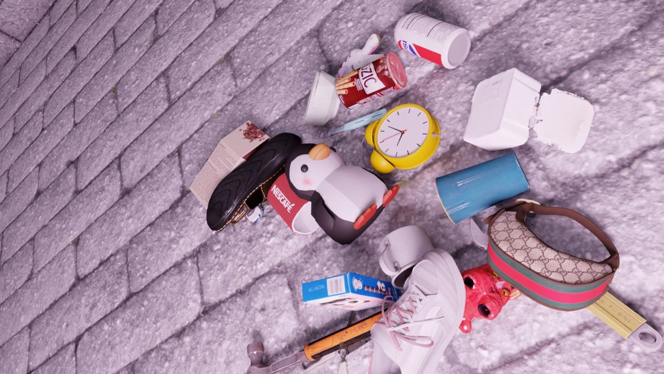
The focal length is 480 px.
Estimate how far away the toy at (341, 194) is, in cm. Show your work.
Opposite edges: (286, 162), (379, 215)
Real size: about 18.6 cm
Size in pixels = sqrt((379 - 286)^2 + (215 - 162)^2) = 107 px
Distance from the camera = focal length * real size / size in pixels = 480 * 18.6 / 107 = 83.4 cm
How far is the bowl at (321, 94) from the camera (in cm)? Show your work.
Opposite edges: (327, 73), (313, 125)
Real size: about 11.1 cm
Size in pixels = sqrt((327 - 313)^2 + (125 - 73)^2) = 54 px
Distance from the camera = focal length * real size / size in pixels = 480 * 11.1 / 54 = 98.7 cm
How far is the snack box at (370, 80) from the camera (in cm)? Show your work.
Opposite edges: (339, 98), (403, 67)
Real size: about 13.8 cm
Size in pixels = sqrt((403 - 339)^2 + (98 - 67)^2) = 71 px
Distance from the camera = focal length * real size / size in pixels = 480 * 13.8 / 71 = 93.3 cm
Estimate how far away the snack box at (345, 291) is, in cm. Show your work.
Opposite edges: (302, 283), (398, 299)
Real size: about 15.2 cm
Size in pixels = sqrt((398 - 302)^2 + (299 - 283)^2) = 97 px
Distance from the camera = focal length * real size / size in pixels = 480 * 15.2 / 97 = 75.2 cm
